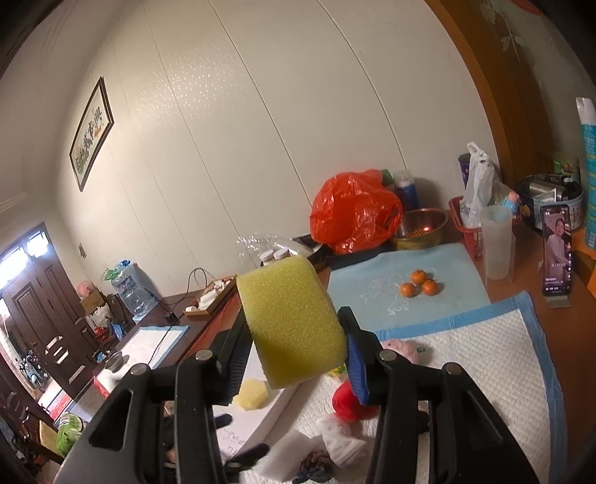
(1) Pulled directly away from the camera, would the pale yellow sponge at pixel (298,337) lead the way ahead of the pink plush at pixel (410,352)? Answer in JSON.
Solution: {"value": "no"}
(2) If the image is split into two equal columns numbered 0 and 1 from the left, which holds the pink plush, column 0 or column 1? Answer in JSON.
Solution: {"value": "column 1"}
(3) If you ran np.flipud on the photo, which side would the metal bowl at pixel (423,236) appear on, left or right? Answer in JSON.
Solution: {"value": "right"}
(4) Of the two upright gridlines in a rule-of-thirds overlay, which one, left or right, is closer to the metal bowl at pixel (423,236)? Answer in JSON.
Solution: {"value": "right"}
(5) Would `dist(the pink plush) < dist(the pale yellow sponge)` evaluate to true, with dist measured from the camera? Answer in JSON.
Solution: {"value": "no"}
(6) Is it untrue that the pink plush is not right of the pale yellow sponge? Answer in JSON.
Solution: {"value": "yes"}
